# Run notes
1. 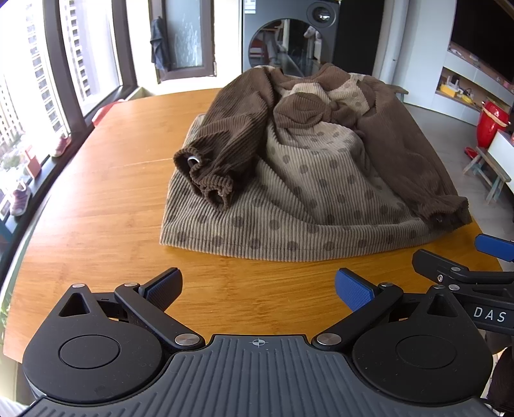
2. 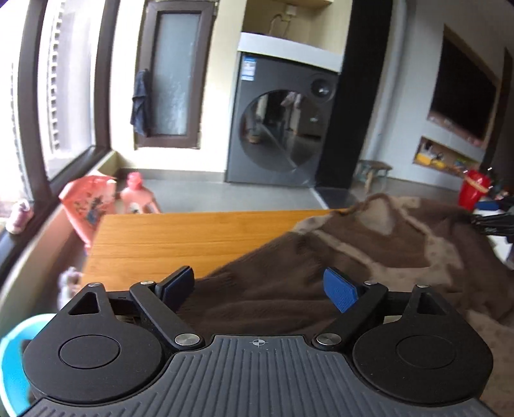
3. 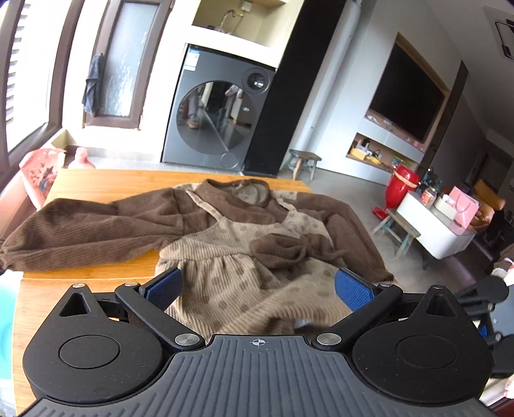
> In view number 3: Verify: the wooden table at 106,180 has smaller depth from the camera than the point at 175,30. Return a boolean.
True
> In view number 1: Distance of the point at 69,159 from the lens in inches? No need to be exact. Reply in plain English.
It's about 32in away.
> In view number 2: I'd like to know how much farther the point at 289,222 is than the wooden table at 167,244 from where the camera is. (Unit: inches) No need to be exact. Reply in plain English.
3in.
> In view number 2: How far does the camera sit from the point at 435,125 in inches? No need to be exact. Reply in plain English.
About 76in.
